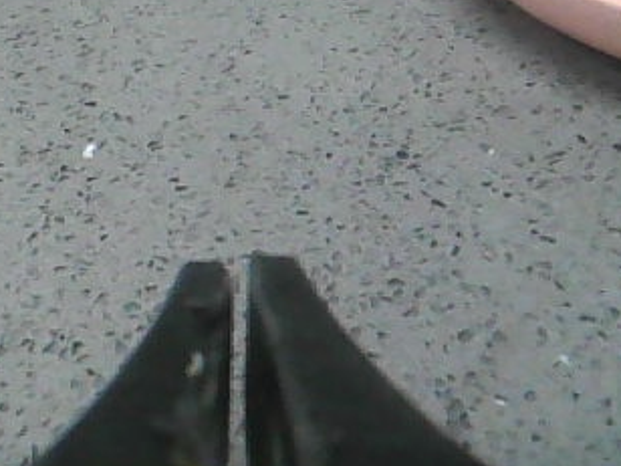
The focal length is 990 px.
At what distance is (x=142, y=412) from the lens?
0.261 feet

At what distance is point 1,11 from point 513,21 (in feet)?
0.45

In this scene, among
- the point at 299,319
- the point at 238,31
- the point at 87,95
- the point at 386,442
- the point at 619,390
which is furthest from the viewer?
the point at 238,31

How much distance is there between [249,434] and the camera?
0.11 metres

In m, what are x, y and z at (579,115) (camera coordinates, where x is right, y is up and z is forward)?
(0.059, 0.026, 0.225)

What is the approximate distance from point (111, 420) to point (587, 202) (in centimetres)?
14.5

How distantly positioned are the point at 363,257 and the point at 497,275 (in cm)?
2.4

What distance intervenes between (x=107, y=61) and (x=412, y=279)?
10.3cm

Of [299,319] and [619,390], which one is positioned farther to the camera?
[619,390]

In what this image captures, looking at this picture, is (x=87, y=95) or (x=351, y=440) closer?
(x=351, y=440)

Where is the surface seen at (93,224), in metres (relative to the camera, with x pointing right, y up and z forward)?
(-0.044, 0.001, 0.199)

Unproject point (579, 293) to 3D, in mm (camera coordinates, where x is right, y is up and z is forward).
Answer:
(48, -10, 185)

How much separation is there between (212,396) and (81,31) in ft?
0.63

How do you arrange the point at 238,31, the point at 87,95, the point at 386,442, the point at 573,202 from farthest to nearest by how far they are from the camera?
the point at 238,31
the point at 87,95
the point at 573,202
the point at 386,442

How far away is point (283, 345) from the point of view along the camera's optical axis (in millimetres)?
92

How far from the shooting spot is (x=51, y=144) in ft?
0.72

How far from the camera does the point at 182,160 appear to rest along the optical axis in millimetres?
214

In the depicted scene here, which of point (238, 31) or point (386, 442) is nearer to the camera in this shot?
point (386, 442)

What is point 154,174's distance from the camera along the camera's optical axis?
211mm

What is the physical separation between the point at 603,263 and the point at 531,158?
32mm

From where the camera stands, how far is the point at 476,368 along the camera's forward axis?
173 mm

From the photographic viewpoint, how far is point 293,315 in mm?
98

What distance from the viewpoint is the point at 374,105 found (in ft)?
0.75
